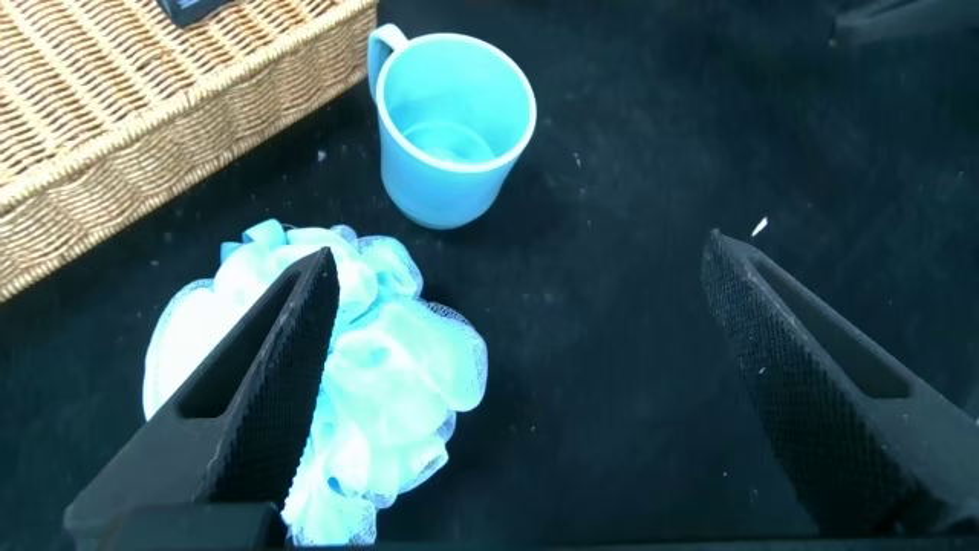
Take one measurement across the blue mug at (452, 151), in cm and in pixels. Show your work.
Physical size ≈ 10.5 cm
Opposite edges: (452, 34), (452, 227)
Size in the image = 227 - 34 = 193 px
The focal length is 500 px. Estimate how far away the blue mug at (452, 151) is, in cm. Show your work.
Distance from the camera = focal length · physical size / size in the image = 500 · 10.5 / 193 = 27.2 cm
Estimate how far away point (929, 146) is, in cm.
42.4
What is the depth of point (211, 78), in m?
0.246
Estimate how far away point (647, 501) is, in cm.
28.8
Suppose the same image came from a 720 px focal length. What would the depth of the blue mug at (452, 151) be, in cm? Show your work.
Distance from the camera = focal length · physical size / size in the image = 720 · 10.5 / 193 = 39.2 cm
